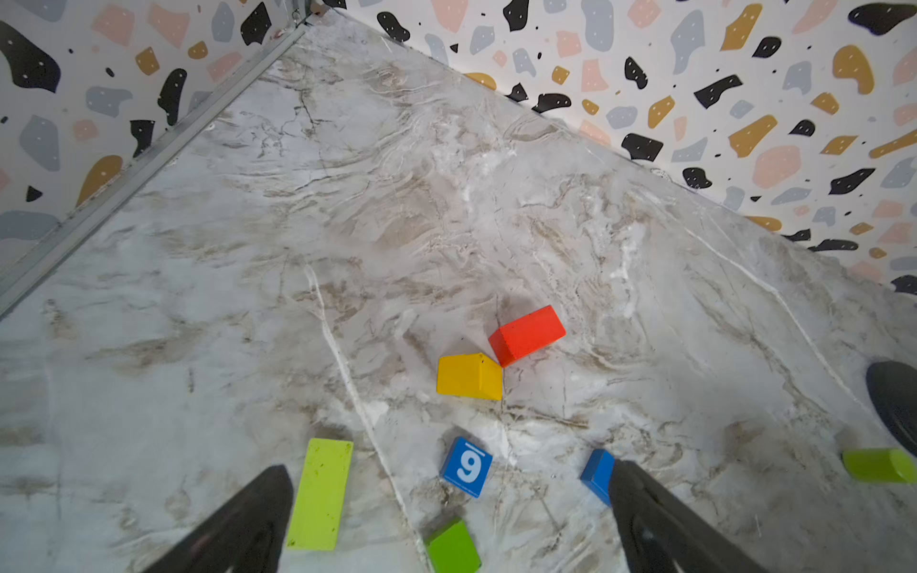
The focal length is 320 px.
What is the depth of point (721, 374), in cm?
35.5
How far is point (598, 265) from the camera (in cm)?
37.4
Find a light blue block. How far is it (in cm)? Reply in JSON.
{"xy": [466, 466], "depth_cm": 24.1}
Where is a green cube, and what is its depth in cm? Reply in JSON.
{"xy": [450, 547], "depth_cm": 22.0}
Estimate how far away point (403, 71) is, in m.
0.42
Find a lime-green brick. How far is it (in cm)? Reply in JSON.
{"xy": [323, 482], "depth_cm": 21.7}
